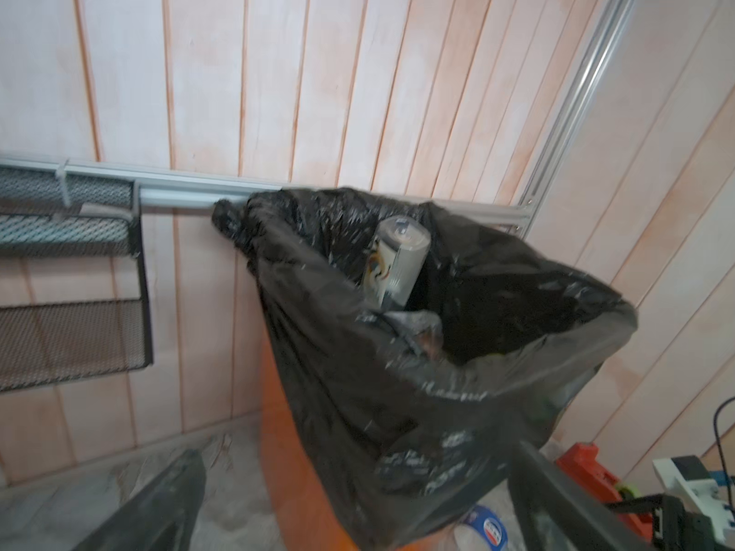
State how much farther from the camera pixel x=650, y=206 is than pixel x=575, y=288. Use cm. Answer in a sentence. That's about 25.7 cm.
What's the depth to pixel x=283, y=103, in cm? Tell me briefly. 38.9 cm from the camera.
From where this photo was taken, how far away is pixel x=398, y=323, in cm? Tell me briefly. 17.0 cm, roughly.
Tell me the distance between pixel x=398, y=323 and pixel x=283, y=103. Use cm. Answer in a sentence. That's roughly 33.8 cm.
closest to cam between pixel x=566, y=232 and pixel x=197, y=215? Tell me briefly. Pixel x=197, y=215, I think.
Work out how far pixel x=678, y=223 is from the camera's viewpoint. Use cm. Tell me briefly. About 55.9 cm.
